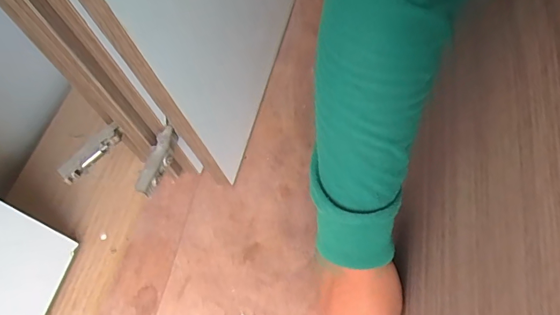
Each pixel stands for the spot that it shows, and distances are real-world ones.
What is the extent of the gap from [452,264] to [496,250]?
2.25 inches

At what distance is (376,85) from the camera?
0.984 ft

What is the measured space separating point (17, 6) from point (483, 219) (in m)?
0.357

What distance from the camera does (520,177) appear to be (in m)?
0.228

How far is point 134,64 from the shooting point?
0.340m

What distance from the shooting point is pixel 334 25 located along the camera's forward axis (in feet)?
0.972

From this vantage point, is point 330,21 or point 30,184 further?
point 30,184

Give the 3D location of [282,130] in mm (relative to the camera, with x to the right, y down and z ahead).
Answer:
(3, -37, 566)

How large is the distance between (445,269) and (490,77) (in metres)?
0.140

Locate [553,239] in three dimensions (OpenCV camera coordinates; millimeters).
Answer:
(127, 38, 193)

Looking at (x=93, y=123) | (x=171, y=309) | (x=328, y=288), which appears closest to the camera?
(x=328, y=288)

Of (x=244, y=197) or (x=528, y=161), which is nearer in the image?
(x=528, y=161)

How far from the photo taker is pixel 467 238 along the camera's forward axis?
0.276m

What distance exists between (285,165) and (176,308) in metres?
0.215

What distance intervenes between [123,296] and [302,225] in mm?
220

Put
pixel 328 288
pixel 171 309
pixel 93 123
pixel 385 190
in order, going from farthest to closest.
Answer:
pixel 93 123
pixel 171 309
pixel 328 288
pixel 385 190

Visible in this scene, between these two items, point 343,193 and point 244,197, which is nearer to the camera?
point 343,193

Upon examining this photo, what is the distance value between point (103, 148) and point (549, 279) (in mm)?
404

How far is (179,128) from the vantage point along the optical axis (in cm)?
41.7

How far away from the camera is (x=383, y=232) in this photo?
34.4cm

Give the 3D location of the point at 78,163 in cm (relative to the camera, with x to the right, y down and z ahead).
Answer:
(-20.7, 0.6, 42.4)

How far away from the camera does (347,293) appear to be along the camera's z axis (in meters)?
0.364

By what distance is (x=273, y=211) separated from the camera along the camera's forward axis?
20.33 inches
